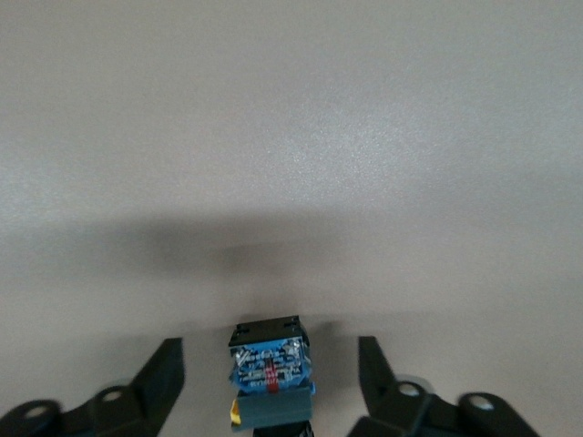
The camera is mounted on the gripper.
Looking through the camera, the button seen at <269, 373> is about 15 cm away.
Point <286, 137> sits 17 cm from the camera.
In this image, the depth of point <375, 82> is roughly 17 cm.
